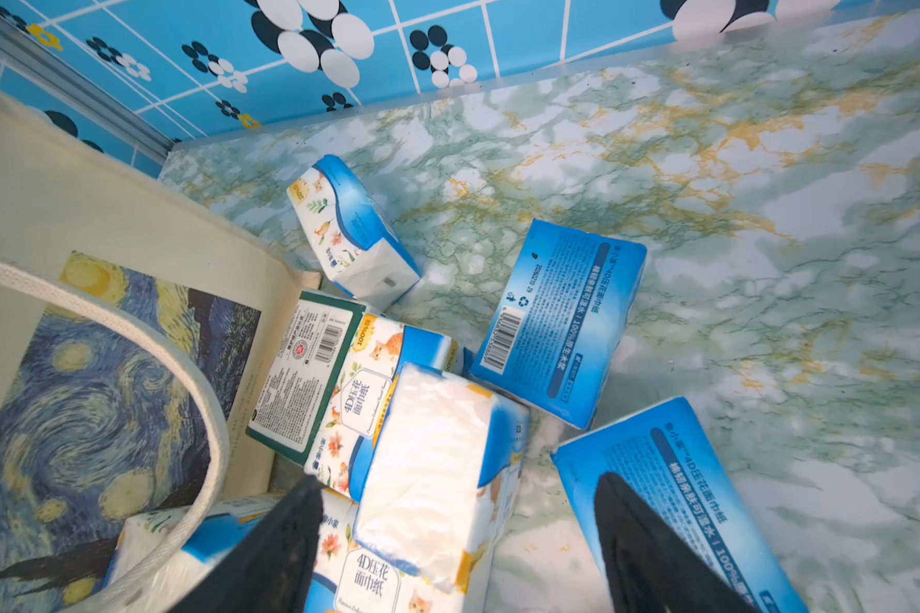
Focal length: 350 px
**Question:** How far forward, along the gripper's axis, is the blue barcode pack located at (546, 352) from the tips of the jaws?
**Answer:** approx. 5.6 inches

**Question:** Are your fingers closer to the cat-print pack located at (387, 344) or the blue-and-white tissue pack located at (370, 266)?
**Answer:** the cat-print pack

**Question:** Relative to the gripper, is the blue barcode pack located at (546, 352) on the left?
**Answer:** no

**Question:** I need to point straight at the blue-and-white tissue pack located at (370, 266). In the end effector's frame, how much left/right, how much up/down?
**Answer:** 3.0 inches to the left, 1.3 inches down

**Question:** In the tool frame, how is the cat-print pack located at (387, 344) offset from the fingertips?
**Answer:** 2.1 inches to the left, 2.9 inches down, 7.0 inches forward

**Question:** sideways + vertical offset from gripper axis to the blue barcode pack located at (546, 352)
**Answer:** 2.6 inches to the right, 2.2 inches down

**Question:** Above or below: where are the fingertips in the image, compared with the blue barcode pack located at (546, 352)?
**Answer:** below

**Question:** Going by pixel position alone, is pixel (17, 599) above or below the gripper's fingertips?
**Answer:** below

